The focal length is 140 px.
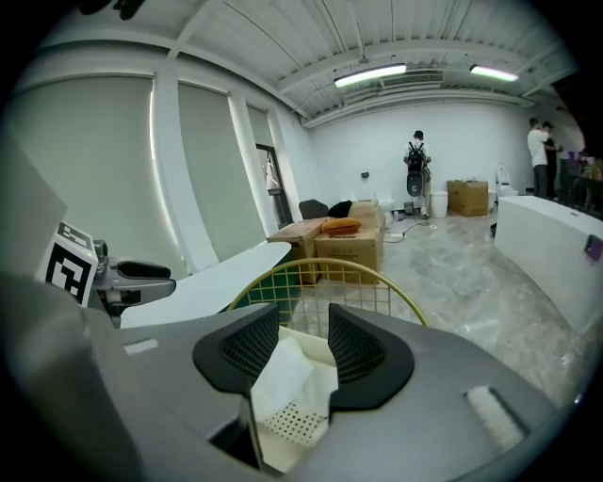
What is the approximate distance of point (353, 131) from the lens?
2.827m

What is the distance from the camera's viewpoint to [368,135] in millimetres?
2716

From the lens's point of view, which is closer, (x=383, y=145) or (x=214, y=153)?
(x=214, y=153)

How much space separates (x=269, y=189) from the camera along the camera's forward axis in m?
2.258

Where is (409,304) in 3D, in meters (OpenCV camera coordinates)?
(0.207, 0.133, 0.222)

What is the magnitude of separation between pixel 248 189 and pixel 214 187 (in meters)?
0.474

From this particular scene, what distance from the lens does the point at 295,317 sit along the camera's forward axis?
104.1 centimetres

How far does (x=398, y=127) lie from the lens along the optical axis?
7.737 ft

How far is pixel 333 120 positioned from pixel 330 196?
1.937 metres

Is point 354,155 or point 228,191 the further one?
point 354,155

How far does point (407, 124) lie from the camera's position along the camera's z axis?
223.4 centimetres

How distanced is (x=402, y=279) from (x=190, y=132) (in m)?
2.504

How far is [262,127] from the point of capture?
2.012m

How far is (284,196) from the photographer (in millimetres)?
2515

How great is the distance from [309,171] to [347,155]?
1.095 m

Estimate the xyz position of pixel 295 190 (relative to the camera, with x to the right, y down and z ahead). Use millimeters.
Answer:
(-127, -787, 2404)

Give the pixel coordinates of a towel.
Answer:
(282,372)

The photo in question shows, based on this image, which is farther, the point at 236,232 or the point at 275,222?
the point at 275,222

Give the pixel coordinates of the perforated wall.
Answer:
(282, 414)
